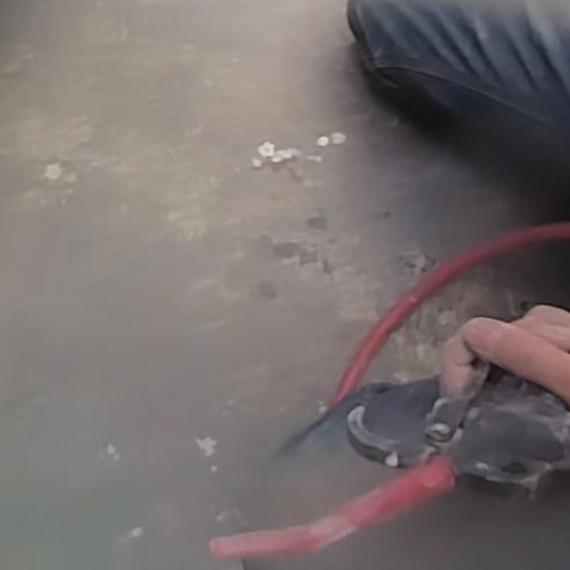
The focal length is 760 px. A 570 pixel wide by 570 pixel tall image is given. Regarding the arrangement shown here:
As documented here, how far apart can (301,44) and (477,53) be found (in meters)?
0.226

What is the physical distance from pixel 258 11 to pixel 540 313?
52.4 cm

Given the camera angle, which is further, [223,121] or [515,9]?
[223,121]

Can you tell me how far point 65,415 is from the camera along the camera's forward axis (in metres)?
0.727

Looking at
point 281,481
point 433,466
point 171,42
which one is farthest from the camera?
point 171,42

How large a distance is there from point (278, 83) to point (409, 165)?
0.530 feet

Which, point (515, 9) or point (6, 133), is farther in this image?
point (6, 133)

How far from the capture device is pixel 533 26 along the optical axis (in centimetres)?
61.9

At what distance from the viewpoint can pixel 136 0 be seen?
0.794 m

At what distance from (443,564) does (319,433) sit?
0.294ft

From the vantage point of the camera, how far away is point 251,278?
2.542ft

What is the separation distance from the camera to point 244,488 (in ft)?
2.447

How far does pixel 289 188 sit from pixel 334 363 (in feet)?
0.592

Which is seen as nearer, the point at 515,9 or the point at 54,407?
the point at 515,9

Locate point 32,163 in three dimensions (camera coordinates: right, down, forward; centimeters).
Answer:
(-26.5, -12.7, 76.5)

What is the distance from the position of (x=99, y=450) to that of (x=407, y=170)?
1.362 feet

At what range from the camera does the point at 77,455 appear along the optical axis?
728mm

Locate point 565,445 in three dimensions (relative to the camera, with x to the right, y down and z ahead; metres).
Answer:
(0.117, 0.066, 0.355)

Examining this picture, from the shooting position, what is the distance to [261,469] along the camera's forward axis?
741 millimetres

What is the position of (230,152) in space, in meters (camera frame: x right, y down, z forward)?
(-0.057, -0.139, 0.785)

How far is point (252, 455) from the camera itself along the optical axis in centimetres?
74.6

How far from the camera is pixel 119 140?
0.775 metres

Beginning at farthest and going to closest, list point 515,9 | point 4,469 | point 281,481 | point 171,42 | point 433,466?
point 171,42
point 4,469
point 515,9
point 281,481
point 433,466
